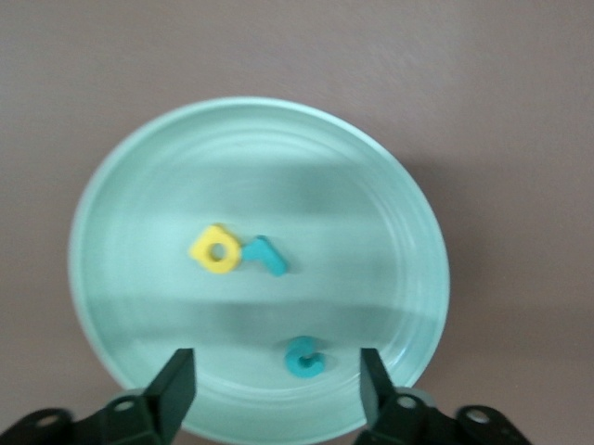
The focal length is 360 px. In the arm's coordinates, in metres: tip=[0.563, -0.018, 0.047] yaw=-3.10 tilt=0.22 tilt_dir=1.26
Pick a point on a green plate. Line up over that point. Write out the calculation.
Green plate: pixel (275, 169)
Going straight down, the gripper lands at: (288, 307)
Gap right in the image ≈ -0.006 m
Gap up in the image ≈ 0.081 m
Image right, in the arm's axes = (cos(yaw), sin(yaw)) = (cos(-3.10), sin(-3.10)) = (-0.999, -0.042)
Image up, in the arm's axes = (-sin(yaw), cos(yaw)) = (0.042, -0.999)
Move = gap right · image right + gap up · image up = -0.006 · (-0.999, -0.042) + 0.081 · (0.042, -0.999) = (0.009, -0.081) m
Goal = tip + move = (0.563, -0.018) + (0.009, -0.081) = (0.572, -0.099) m
Length of the move = √(0.009² + (-0.081)²) = 0.081 m
Lined up before the move (within 0.02 m)? 0.081 ≥ 0.02, so no
